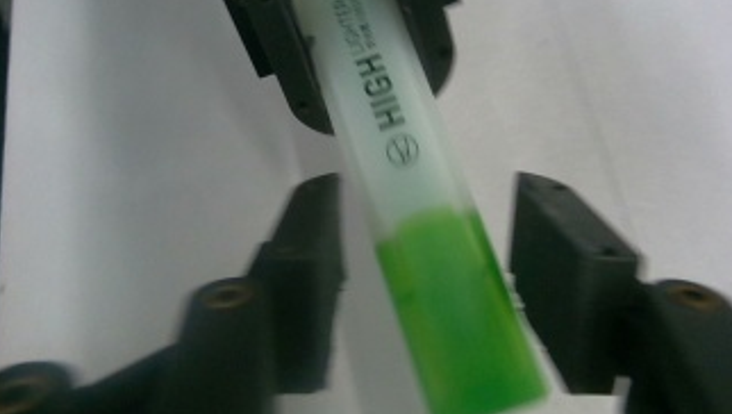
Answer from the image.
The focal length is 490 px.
What's the additional depth of the surface at <42, 258> compared with the surface at <321, 326>? (in centimetres) -> 7.9cm
The surface at <371, 221> or the surface at <76, 85>: which one is nearer the camera? -> The surface at <371, 221>
Taking 40cm as the threshold, is the surface at <662, 85> beyond it from the camera? True or false? -> False
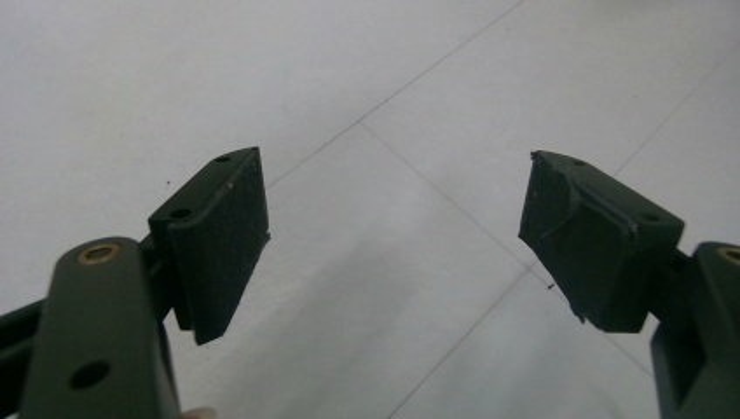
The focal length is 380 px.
The surface at <576, 398> or the surface at <215, 32>: which one is nearer the camera? -> The surface at <576, 398>
Taking 6cm as the threshold, is the surface at <381, 323> beyond it from the camera? True or false? -> True
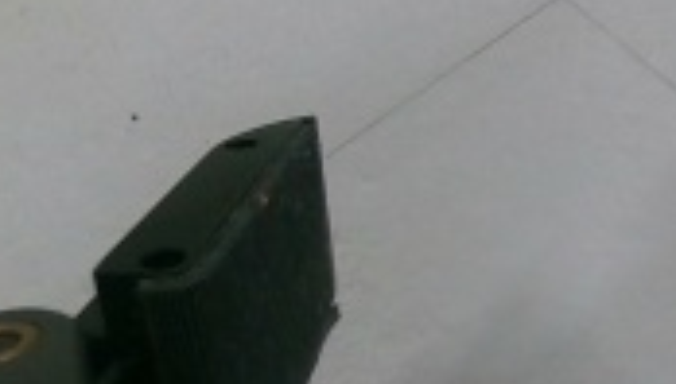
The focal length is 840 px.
The surface at <211, 215> or the surface at <87, 195>: which one is nearer the camera? -> The surface at <211, 215>
Taking 30cm as the threshold, is the surface at <561, 56> beyond it from the camera? True or false? -> False
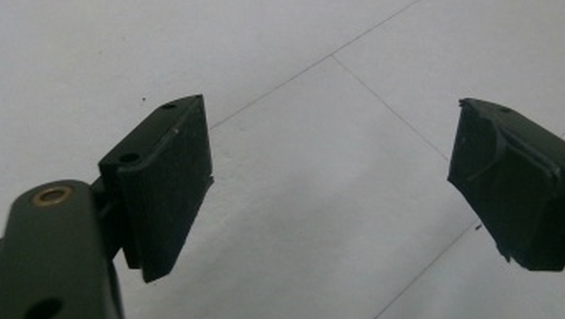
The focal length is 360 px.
The surface at <82, 168> or the surface at <77, 29>: which one is nearer the camera? -> The surface at <82, 168>
Taking 30cm as the threshold, is the surface at <378, 130> beyond it from the camera? True or false? -> False
